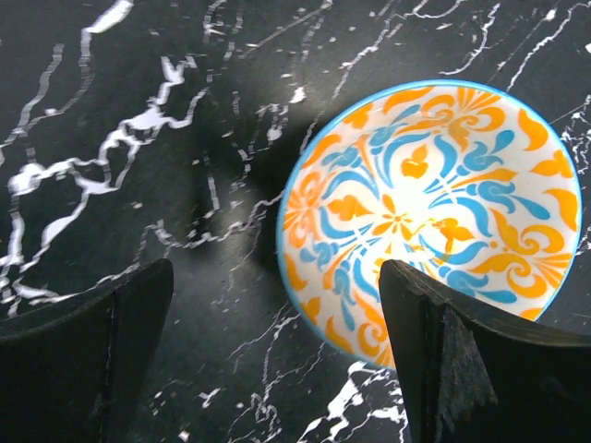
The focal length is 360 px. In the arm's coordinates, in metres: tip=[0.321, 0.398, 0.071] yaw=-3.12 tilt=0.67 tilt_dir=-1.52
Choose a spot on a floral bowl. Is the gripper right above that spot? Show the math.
Floral bowl: at (440, 175)
Spot straight below the gripper: (276, 265)
Gap right in the picture ≈ 0.079 m
Gap up in the picture ≈ 0.034 m
Picture right, in the arm's axes = (cos(yaw), sin(yaw)) = (cos(-3.12), sin(-3.12)) = (-1.000, -0.022)
Picture up, in the arm's axes = (-sin(yaw), cos(yaw)) = (0.022, -1.000)
Move = gap right * picture right + gap up * picture up = 0.079 * (-1.000, -0.022) + 0.034 * (0.022, -1.000) = (-0.078, -0.036) m
New position = tip + move = (0.321, 0.398) + (-0.078, -0.036) = (0.243, 0.362) m
Distance to move = sqrt((-0.078)^2 + (-0.036)^2) = 0.086 m
Lined up (within 0.02 m)? 0.086 >= 0.02, so no
